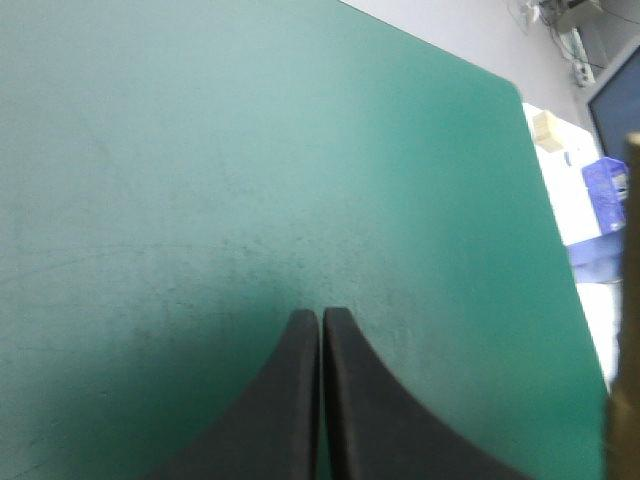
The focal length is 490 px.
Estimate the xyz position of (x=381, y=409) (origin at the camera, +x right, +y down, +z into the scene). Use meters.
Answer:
(0.010, 0.029, 0.075)

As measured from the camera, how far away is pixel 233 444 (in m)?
0.066

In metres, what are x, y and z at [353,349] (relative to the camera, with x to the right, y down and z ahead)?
(0.007, 0.026, 0.094)

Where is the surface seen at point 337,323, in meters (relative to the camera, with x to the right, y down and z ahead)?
(0.005, 0.023, 0.107)

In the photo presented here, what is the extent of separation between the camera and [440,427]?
7.0 centimetres

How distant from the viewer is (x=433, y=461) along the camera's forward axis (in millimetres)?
61

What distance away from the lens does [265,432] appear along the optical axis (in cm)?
6.9

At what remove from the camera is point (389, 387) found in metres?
0.082

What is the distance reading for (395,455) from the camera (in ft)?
0.205

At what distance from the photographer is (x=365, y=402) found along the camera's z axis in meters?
0.077

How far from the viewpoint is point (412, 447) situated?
0.064 meters

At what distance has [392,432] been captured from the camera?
0.069m
